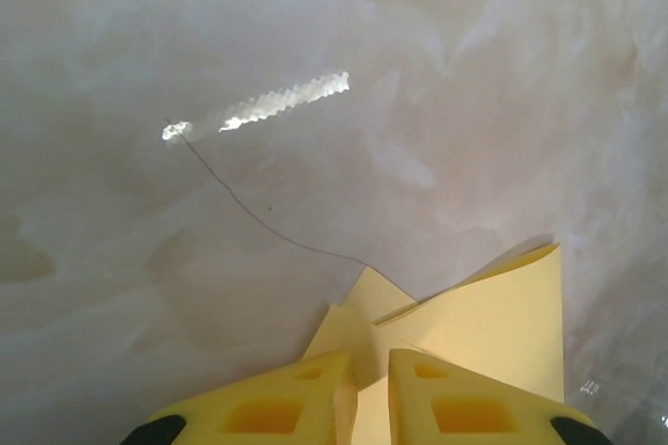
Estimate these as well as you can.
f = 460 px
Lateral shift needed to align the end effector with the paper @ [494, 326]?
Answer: 3.3 cm right to line up with the paper @ [494, 326].
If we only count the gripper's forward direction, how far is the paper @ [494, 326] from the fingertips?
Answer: About 2.2 cm.
